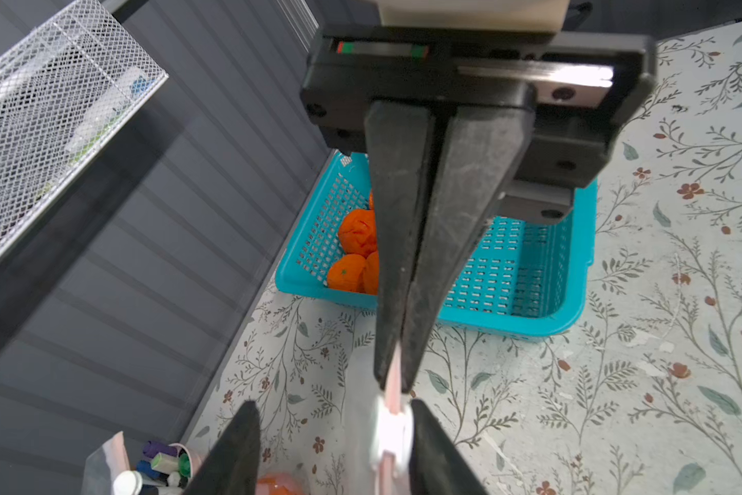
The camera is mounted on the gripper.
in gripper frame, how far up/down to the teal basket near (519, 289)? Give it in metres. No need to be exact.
Down 0.15m
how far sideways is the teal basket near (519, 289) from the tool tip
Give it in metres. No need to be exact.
Right 0.21m
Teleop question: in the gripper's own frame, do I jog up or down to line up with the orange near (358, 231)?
Down
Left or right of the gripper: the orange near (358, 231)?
Right
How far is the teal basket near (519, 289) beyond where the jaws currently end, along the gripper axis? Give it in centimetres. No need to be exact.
Approx. 25cm
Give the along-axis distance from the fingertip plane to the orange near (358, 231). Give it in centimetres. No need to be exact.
Approx. 38cm
